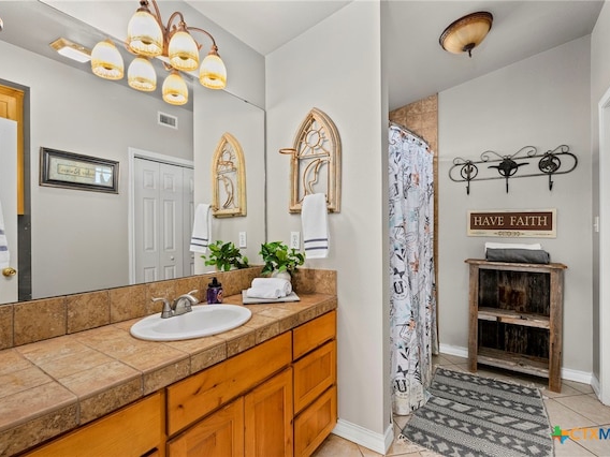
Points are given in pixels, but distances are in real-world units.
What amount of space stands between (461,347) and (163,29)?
11.2 ft

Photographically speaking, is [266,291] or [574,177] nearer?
[266,291]

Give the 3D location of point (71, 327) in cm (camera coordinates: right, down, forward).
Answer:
(-91, 39, 118)

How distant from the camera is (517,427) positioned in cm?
196

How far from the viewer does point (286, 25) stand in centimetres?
195

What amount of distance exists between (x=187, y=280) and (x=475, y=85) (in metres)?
3.07

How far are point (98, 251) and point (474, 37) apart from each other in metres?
2.62

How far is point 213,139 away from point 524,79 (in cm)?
273

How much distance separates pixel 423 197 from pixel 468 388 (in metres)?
1.53

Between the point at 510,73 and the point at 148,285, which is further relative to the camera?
the point at 510,73

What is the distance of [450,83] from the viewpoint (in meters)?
2.96

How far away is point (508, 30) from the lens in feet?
7.52

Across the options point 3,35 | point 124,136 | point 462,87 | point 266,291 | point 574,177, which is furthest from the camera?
point 462,87

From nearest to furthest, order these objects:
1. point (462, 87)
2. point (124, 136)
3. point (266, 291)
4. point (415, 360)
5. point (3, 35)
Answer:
point (3, 35) < point (124, 136) < point (266, 291) < point (415, 360) < point (462, 87)

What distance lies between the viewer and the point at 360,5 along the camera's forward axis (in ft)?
5.79

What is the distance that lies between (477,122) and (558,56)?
0.73 m

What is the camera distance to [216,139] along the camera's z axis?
1897 millimetres

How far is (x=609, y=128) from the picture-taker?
2150 mm

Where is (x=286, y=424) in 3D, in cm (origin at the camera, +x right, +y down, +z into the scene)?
(-9, 89, 140)

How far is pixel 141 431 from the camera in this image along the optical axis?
0.86 meters

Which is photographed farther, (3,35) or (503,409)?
(503,409)

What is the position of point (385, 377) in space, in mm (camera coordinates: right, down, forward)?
(450, 841, 1753)

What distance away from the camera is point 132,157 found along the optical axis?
143 cm
